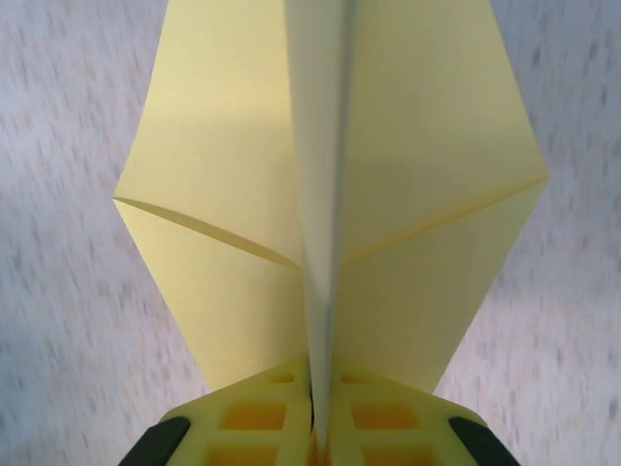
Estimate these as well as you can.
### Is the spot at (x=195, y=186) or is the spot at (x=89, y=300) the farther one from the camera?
the spot at (x=89, y=300)

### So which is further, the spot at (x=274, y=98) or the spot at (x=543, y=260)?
the spot at (x=543, y=260)

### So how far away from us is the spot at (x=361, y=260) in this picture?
87 millimeters

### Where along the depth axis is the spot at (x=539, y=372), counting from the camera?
142 millimeters

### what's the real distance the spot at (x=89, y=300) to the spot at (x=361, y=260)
136 millimeters

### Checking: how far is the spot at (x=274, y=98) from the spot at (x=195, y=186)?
29 millimeters

